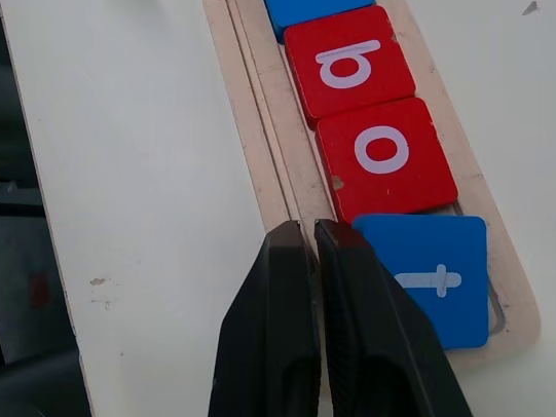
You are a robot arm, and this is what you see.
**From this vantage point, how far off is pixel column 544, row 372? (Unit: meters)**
It's about 0.110 m away.

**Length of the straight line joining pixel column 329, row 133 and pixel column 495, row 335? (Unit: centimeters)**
7.0 cm or so.

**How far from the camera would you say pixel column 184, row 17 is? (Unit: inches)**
Close to 5.7 in.

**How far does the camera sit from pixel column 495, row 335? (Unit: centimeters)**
Roughly 10.9 cm.

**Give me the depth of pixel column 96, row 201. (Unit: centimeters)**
Depth: 13.4 cm.

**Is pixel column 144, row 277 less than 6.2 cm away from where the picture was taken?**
No.

